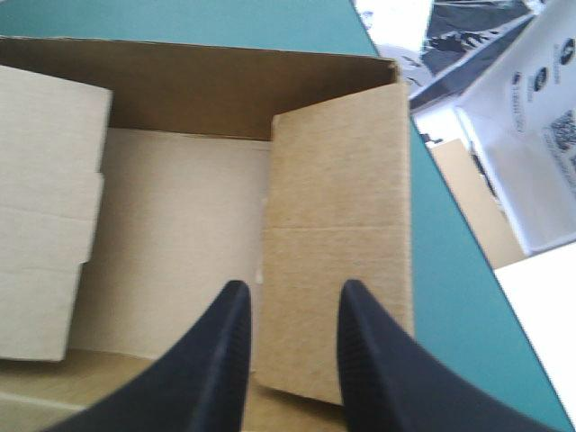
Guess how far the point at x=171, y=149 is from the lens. around 35.9 centimeters
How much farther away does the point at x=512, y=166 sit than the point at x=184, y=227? around 22.5 centimeters
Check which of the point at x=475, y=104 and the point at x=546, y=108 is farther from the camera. the point at x=475, y=104
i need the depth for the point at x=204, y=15 around 40.8 centimeters
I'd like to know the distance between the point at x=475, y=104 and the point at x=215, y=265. around 48.6 centimeters
